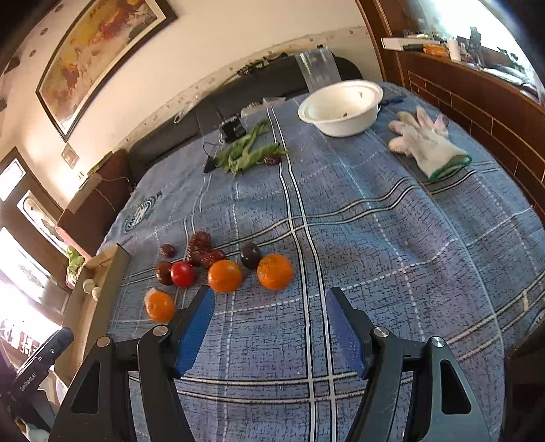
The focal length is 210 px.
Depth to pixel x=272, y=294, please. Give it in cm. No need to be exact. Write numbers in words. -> Eighteen centimetres
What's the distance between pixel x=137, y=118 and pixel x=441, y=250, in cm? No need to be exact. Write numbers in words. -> Two hundred four centimetres
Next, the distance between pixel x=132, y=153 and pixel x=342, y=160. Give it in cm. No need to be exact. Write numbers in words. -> One hundred eighty-two centimetres
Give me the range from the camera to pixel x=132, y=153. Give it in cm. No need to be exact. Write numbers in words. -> One hundred forty-one centimetres
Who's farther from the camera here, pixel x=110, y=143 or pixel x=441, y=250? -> Pixel x=110, y=143
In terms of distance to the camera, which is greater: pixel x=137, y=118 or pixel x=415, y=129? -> Pixel x=137, y=118
